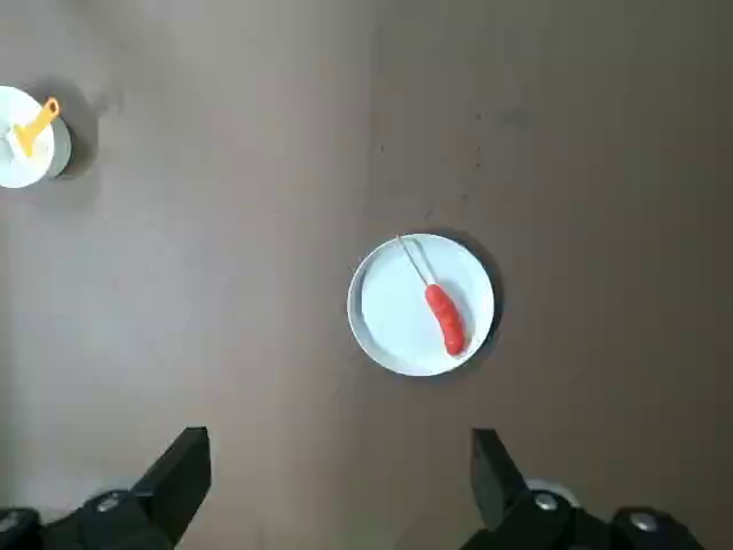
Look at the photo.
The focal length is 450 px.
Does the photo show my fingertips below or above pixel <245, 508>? above
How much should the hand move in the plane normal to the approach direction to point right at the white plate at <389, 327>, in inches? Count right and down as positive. (1.4, 2.3)
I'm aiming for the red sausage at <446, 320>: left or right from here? right
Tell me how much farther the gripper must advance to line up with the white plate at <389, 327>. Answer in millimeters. 420
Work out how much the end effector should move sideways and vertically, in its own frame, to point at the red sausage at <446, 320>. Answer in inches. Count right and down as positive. (4.1, 1.7)
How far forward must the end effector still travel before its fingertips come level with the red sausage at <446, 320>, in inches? 15.4
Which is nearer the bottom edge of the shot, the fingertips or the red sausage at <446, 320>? the fingertips
